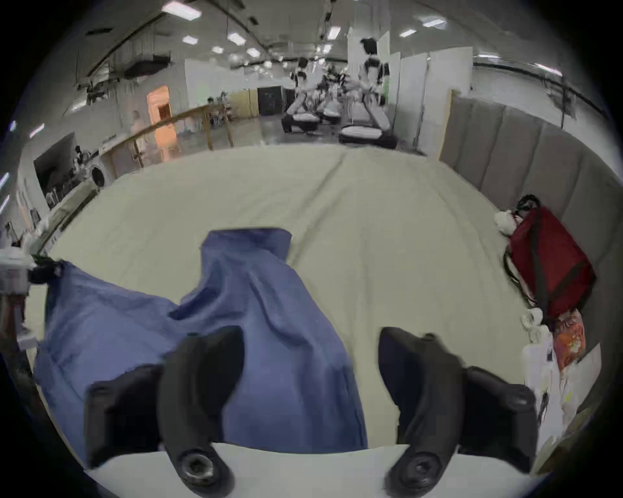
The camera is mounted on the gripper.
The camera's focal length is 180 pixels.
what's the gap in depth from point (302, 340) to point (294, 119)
Around 263 cm deeper.
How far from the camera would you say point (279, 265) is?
Maybe 21 cm.
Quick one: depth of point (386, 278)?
It's about 22 cm away.
